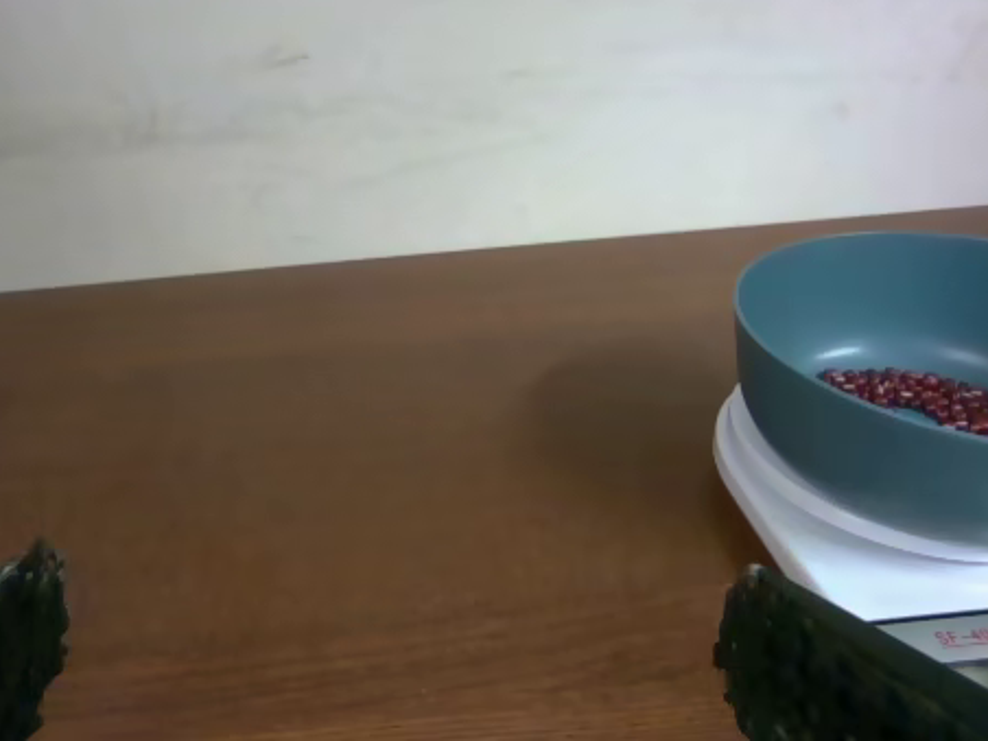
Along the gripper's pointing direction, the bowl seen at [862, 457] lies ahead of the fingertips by 5.3 inches.
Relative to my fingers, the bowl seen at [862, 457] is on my right.
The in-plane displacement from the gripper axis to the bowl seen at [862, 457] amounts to 6.3 inches to the right and 2.8 inches down.
